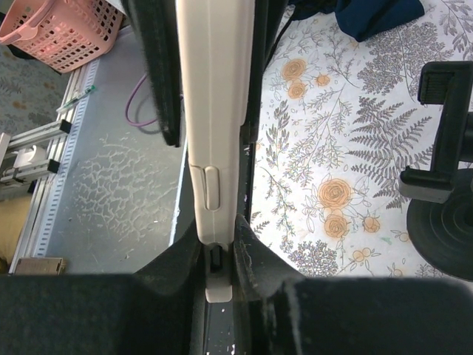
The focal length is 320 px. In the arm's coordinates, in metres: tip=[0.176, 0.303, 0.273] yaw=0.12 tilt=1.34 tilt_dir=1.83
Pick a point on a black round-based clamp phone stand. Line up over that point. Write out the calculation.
Black round-based clamp phone stand: pixel (457, 140)
Spot straight below the gripper: (342, 282)
Error right in the image ≈ 0.106 m
Error up in the image ≈ 0.040 m
Image right, in the arm's axes = (cos(yaw), sin(yaw)) = (cos(0.12), sin(0.12)) = (0.993, 0.120)
Image up, in the arm's axes = (-sin(yaw), cos(yaw)) = (-0.120, 0.993)
Move = error right × image right + error up × image up = 0.106 × (0.993, 0.120) + 0.040 × (-0.120, 0.993) = (0.100, 0.052) m
New position = tip + move = (0.176, 0.303) + (0.100, 0.052) = (0.276, 0.355) m
Distance to move = √(0.100² + 0.052²) = 0.113 m
Lined up before the move (within 0.02 m)? 0.113 ≥ 0.02, so no
